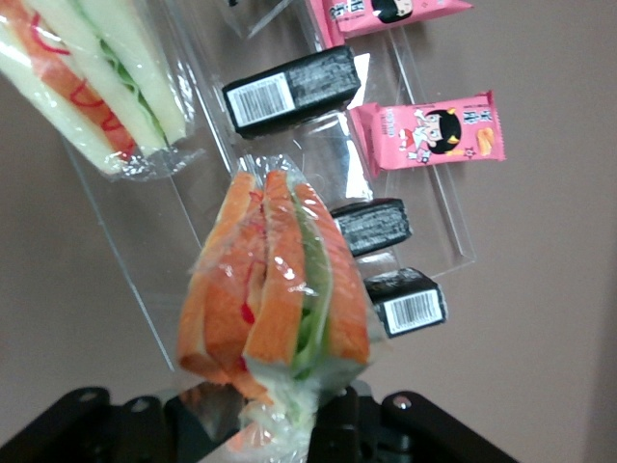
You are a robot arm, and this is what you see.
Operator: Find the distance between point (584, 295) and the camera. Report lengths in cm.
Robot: 38.8
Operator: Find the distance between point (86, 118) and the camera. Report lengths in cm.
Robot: 15.8
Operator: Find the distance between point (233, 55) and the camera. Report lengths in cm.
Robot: 32.2
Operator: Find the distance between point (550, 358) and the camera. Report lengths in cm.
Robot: 39.3
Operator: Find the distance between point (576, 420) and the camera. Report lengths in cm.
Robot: 40.4
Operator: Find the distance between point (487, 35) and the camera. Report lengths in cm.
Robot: 34.6
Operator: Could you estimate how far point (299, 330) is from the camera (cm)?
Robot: 10.3
